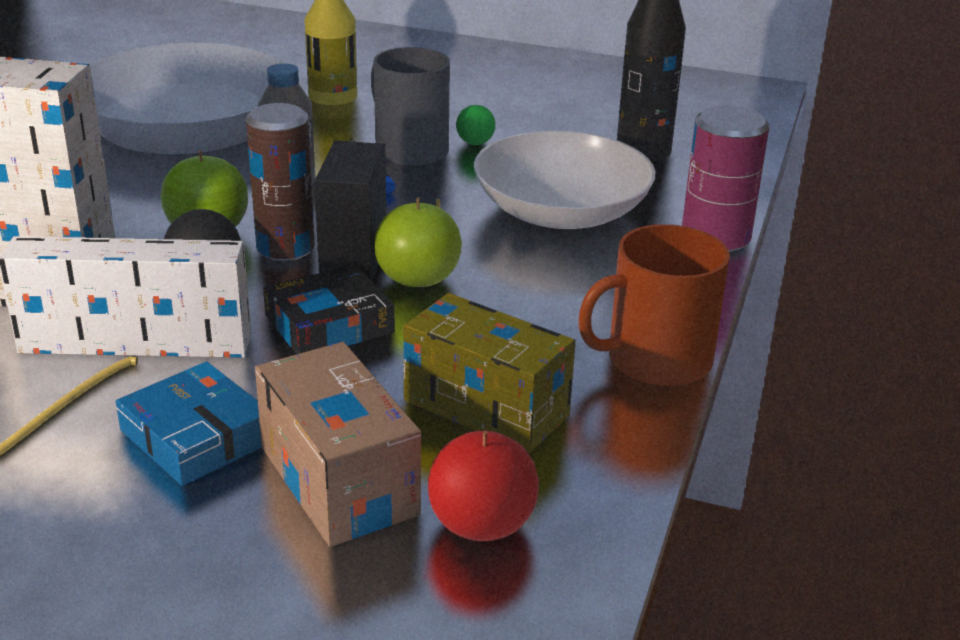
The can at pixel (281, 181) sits 108.2 centimeters from the camera.
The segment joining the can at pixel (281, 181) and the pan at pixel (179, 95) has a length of 42.1 centimeters.
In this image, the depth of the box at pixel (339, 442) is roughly 79.1 centimeters.
